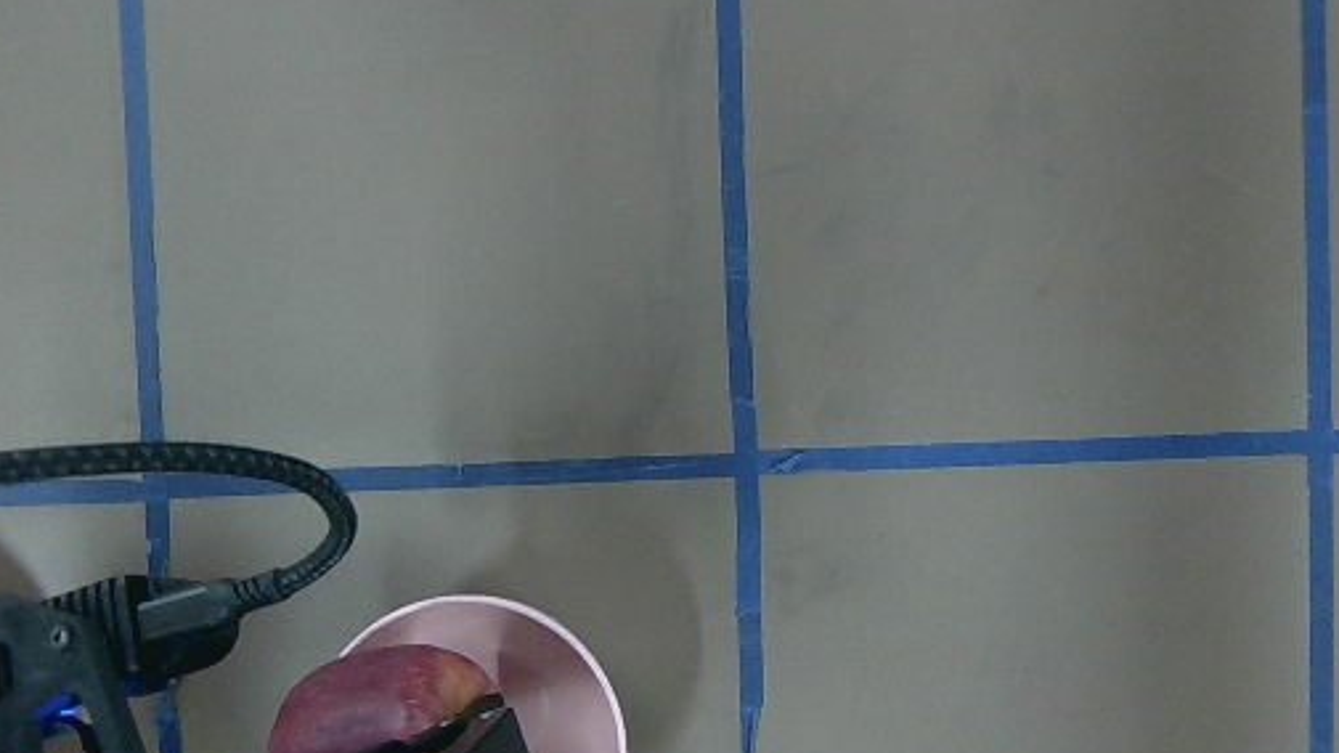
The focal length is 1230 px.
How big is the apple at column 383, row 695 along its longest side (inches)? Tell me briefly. Approximately 2.7 inches.
